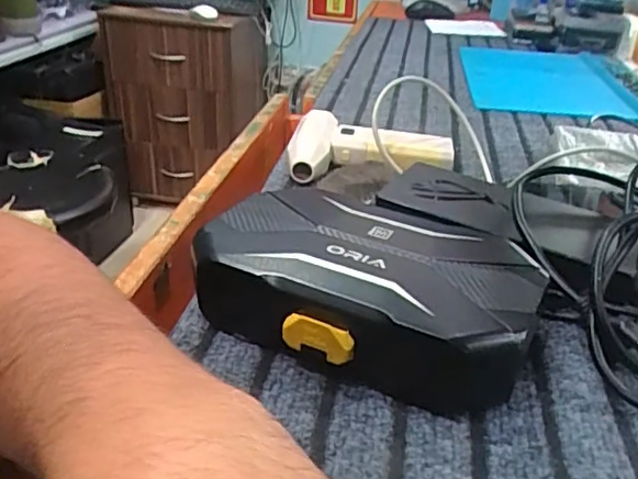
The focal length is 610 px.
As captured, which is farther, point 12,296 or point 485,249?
point 485,249

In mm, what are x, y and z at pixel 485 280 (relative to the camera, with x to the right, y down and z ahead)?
(86, 21, 310)

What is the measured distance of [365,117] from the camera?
68.7 cm

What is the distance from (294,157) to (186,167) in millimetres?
1701

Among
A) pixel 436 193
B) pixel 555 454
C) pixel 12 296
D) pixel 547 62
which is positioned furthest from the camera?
pixel 547 62

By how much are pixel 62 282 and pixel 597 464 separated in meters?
0.234

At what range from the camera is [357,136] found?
0.537m

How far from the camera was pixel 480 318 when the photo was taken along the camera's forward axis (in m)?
0.280

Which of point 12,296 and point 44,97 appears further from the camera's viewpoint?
point 44,97

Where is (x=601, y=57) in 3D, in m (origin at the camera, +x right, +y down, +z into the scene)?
(0.463, -0.299, 0.981)

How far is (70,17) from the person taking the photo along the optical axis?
6.584 feet

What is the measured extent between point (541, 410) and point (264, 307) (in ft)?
0.486

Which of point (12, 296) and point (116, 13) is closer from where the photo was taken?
point (12, 296)

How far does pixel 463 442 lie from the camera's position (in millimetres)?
274

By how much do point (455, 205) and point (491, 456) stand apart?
0.185m

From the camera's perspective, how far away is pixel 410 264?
31.5 centimetres

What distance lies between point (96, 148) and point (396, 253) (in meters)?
1.855

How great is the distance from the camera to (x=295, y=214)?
36.3cm

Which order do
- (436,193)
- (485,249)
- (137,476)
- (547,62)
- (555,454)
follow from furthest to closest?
(547,62)
(436,193)
(485,249)
(555,454)
(137,476)

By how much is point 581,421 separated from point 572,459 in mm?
26

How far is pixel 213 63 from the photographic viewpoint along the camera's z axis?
1.947 meters

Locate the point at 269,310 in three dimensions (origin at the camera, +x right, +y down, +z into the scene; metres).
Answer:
(-0.025, 0.037, 0.321)

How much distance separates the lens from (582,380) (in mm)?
311
